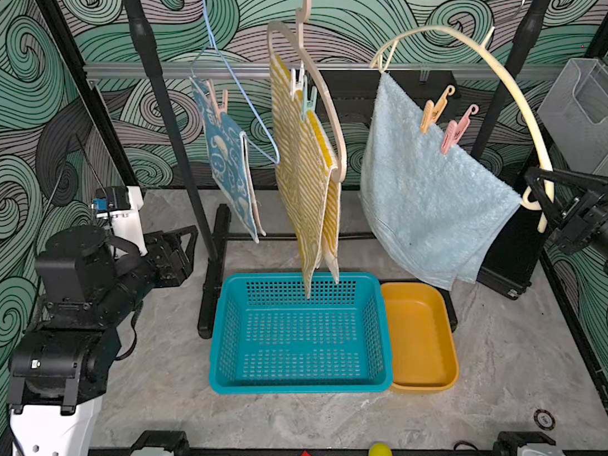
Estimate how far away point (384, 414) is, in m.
0.825
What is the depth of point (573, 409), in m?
0.826
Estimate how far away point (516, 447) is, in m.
0.646
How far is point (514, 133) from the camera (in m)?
1.141
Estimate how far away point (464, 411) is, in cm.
82.6
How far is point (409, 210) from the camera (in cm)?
72.4
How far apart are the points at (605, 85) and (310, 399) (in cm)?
93.1
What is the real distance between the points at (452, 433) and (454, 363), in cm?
13.3
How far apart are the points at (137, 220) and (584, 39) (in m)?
1.035
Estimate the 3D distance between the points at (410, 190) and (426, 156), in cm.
6.4
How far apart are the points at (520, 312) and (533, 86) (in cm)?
56.7
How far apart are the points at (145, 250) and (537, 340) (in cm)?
87.1
